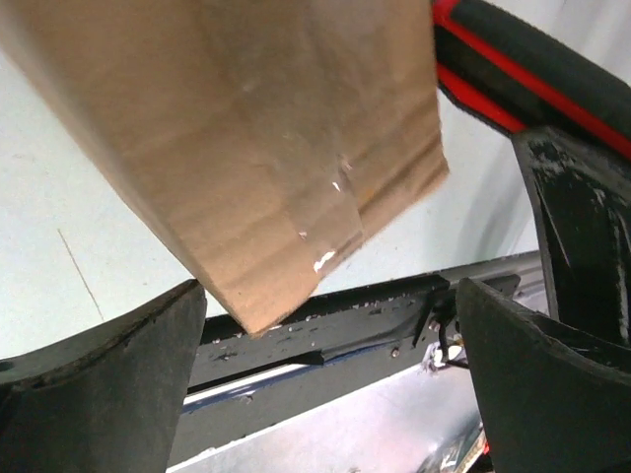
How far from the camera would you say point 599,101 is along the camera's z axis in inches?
4.51

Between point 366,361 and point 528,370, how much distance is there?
14.24 inches

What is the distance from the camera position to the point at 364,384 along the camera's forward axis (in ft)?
1.50

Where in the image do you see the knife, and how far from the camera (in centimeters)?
[588,95], 11.6 centimeters

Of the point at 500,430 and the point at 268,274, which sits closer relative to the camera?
the point at 500,430

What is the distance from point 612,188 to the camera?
0.12 metres

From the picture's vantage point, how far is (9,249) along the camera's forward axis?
0.20 metres

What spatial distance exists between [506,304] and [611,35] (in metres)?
0.47

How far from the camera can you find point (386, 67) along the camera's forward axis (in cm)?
12.1

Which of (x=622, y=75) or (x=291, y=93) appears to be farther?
(x=622, y=75)

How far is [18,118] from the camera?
7.01 inches

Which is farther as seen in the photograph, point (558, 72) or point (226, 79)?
point (558, 72)

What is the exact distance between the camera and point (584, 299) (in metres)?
0.14

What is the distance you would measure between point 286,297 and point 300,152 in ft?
0.16

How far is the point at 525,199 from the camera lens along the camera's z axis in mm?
489

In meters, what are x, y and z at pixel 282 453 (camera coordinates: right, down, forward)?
(-0.033, 0.222, 0.433)

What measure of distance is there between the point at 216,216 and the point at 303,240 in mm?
31

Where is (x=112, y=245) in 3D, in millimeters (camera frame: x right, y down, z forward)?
(-106, 5, 228)
